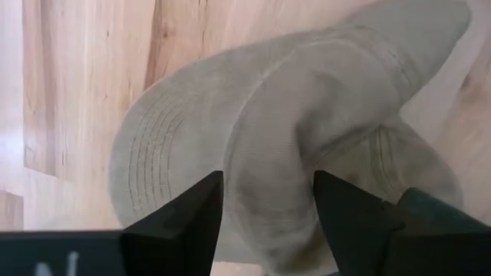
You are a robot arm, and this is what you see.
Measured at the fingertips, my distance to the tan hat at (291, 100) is 0.037 metres.
